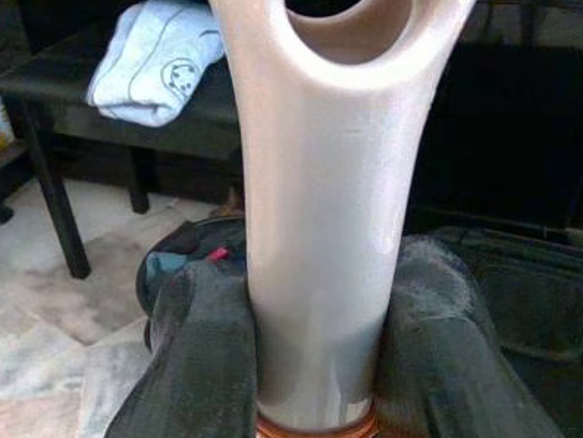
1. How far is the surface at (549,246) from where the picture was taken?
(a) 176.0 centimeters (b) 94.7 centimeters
(b)
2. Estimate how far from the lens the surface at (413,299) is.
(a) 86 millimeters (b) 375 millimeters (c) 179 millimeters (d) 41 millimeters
(a)
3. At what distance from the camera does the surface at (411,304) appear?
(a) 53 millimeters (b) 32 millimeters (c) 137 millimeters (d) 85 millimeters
(d)
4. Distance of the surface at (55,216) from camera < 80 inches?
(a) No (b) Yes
(b)
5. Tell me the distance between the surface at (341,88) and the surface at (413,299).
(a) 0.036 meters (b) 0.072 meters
(a)
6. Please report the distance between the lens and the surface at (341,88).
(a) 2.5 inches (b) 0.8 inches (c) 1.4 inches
(a)
